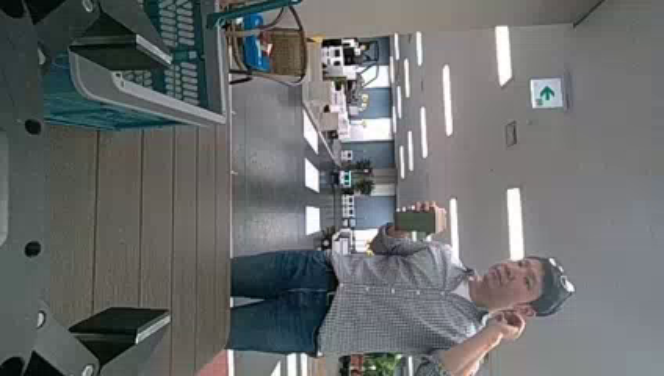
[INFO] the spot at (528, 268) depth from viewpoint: 108.8 centimetres
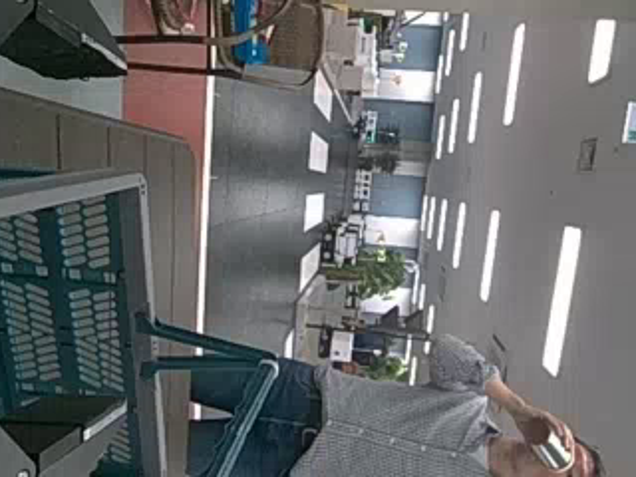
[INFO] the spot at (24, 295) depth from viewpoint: 38.7 centimetres
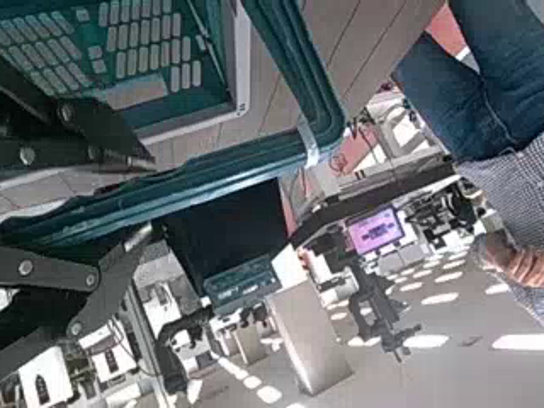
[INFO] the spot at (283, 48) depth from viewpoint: 16.4 centimetres
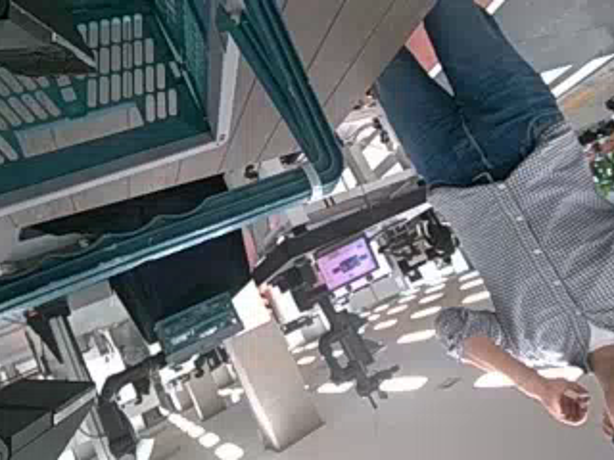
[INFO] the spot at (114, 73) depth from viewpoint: 33.5 centimetres
